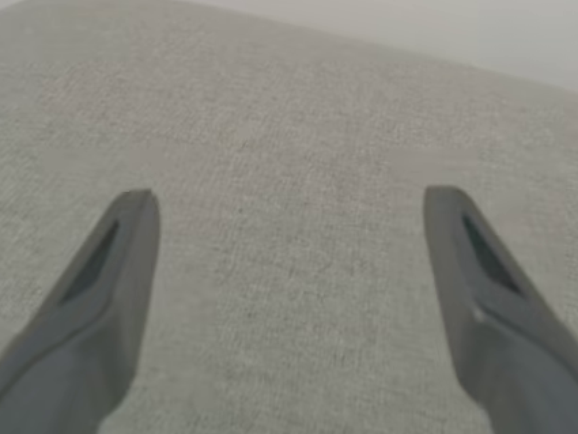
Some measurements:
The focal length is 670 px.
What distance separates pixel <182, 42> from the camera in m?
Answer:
It's 0.387 meters away.
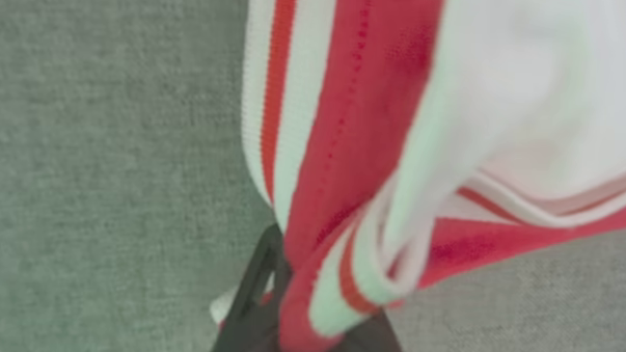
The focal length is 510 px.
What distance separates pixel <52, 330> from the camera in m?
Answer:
It's 0.123 meters away.
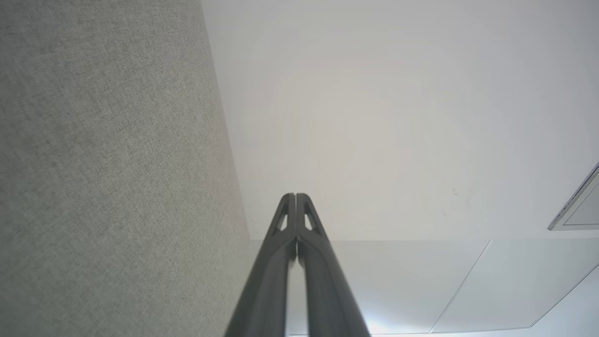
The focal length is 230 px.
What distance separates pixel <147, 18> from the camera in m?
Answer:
It's 0.193 meters away.
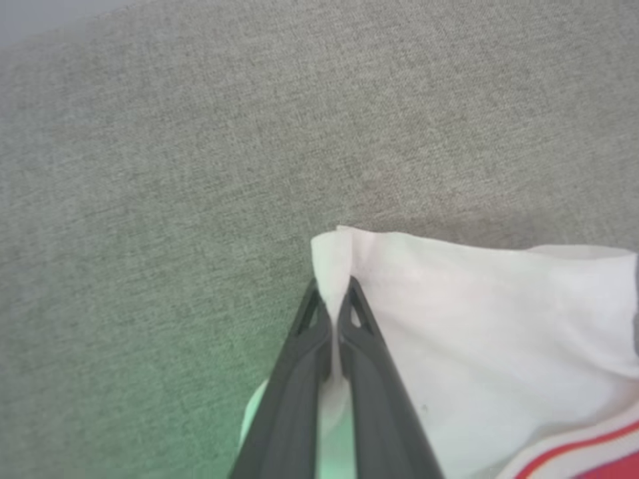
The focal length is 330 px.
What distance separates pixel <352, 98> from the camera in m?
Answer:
It's 0.125 meters away.
